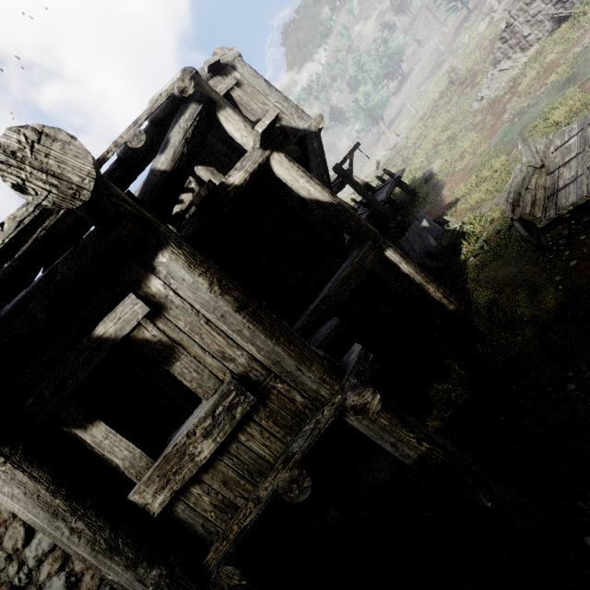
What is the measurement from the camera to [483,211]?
9.29 meters

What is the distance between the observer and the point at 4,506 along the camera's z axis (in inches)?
95.0

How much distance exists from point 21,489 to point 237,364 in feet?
6.28

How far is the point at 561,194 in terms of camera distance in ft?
16.6

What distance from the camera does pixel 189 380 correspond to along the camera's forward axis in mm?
2771

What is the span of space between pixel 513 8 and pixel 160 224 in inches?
792

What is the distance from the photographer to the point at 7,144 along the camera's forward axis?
75.5 inches

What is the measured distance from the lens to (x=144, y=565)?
2496 mm

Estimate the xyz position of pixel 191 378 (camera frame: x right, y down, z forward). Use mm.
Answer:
(-975, 784, 2773)

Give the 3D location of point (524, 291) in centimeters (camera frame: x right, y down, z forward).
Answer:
(419, -6, 539)

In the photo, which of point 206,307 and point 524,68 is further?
point 524,68

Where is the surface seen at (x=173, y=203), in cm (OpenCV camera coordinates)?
(-213, -161, 518)

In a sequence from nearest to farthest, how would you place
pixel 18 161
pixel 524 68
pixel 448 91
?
pixel 18 161
pixel 524 68
pixel 448 91

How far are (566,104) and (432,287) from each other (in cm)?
836

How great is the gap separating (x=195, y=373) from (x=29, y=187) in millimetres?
1878

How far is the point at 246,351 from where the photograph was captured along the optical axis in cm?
289

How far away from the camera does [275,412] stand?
293 cm

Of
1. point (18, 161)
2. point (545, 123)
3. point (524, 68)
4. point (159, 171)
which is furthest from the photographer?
point (524, 68)

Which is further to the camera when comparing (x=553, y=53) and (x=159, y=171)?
(x=553, y=53)

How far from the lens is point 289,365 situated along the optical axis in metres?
2.88

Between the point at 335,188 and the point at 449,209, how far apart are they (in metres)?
10.9

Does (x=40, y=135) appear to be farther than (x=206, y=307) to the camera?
No

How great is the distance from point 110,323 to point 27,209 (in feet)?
3.49
